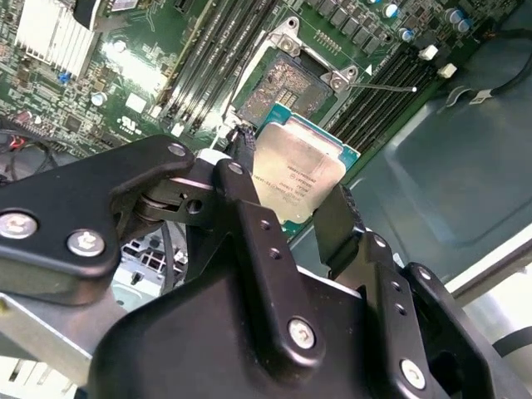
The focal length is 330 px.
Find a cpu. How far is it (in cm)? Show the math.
Location: (299, 170)
Opposite edges: (256, 146), (329, 193)
Apparent size = √((329 - 256)² + (193 - 146)²) = 87 px
Physical size ≈ 4.2 cm
Distance = focal length · physical size / apparent size = 330 · 4.2 / 87 = 15.9 cm
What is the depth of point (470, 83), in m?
0.227
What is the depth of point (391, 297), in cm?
9.0
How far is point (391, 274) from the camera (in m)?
0.101
